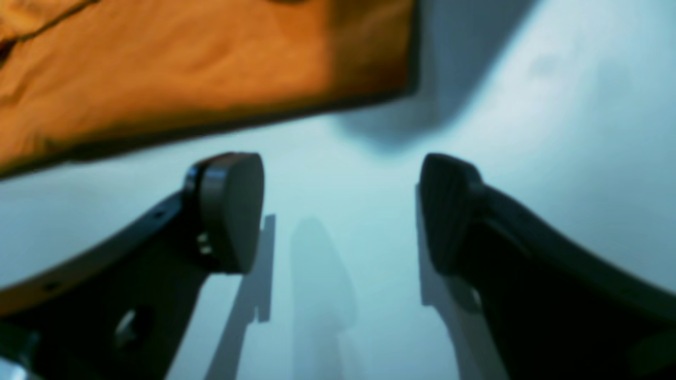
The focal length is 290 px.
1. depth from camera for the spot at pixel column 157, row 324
6.6 cm.
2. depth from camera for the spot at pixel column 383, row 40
14.5 cm.
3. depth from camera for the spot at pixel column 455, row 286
12.2 cm.
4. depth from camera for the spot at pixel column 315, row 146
15.4 cm.
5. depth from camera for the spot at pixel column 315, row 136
15.5 cm.
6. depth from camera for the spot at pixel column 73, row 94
21.0 cm.
